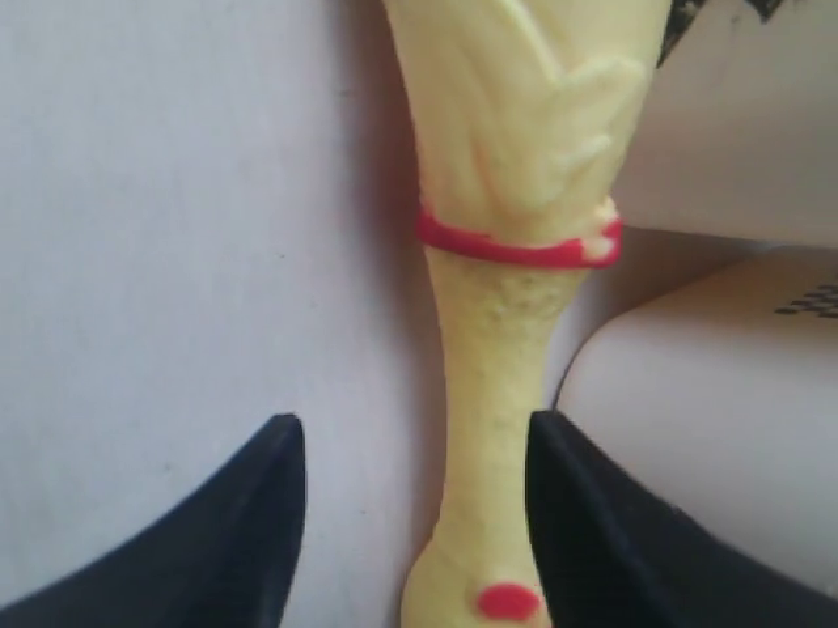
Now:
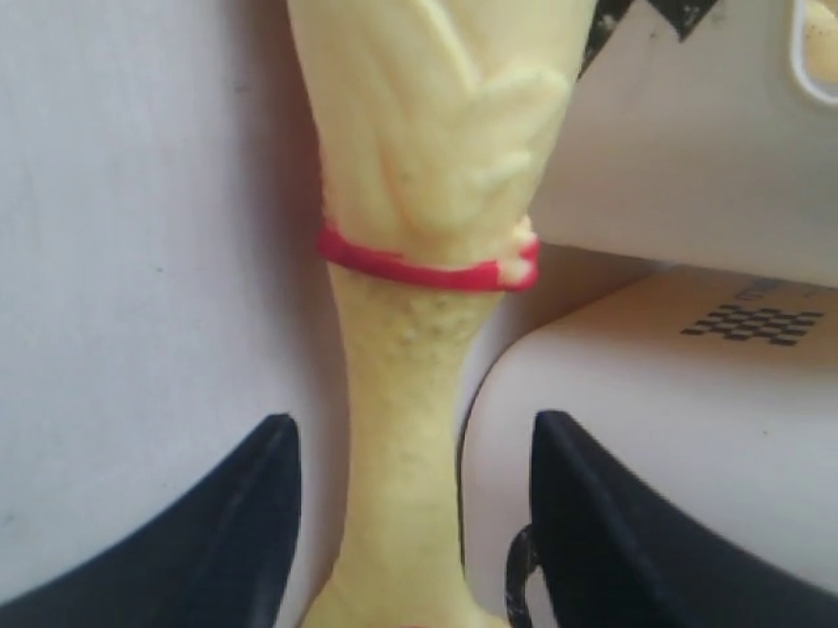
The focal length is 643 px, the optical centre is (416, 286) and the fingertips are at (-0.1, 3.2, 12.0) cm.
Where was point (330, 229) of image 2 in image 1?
[426, 215]
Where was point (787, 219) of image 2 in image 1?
out of view
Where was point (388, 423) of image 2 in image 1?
[482, 393]
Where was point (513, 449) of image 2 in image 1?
[600, 425]
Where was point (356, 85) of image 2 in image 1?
[451, 84]
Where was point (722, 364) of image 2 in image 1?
[813, 341]
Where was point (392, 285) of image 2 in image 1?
[482, 264]
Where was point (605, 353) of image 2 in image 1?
[693, 333]
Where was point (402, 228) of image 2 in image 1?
[492, 210]
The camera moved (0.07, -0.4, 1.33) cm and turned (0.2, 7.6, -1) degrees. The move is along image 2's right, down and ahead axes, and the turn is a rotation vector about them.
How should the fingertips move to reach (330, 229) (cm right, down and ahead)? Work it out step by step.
In image 1: (426, 215)
Lens distortion: small
With the camera's turn undone = (426, 215) rotated by (-0.2, -7.6, 1) degrees = (342, 216)
Parallax in y = 216 - 229 = -13 px
Pixels from centre = 216 - 286 = -70 px
Depth = (focal length * move down - pixels from centre * move ahead) / parallax = (643 * (-0.4) - (-70) * 1.33) / (-13) = (-257.2 - (-93.1)) / (-13) = -164.1 / (-13) = 12.6 cm
Right of the camera = (x - centre x) * depth / focal length = (330 - 416) * 12.6 / 643 = -1.7 cm
Down from the camera = (y - centre y) * depth / focal length = (229 - 286) * 12.6 / 643 = -1.1 cm
From the fingertips = (right, down, depth) - fingertips = (-1.7, -1.1, 12.6) - (-0.1, 3.2, 12.0) = (-1.6, -4.3, 0.6) cm
Between the fingers? no
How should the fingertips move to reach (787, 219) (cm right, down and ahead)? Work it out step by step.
In image 1: out of view, so can't triangulate
Depth by eye: about 14.9 cm
Right of the camera = (x - centre x) * depth / focal length = (787 - 416) * 14.9 / 643 = 8.6 cm
Down from the camera = (y - centre y) * depth / focal length = (219 - 286) * 14.9 / 643 = -1.6 cm
From the fingertips = (right, down, depth) - fingertips = (8.6, -1.6, 14.9) - (-0.1, 3.2, 12.0) = (8.7, -4.8, 2.9) cm
Between the fingers? no
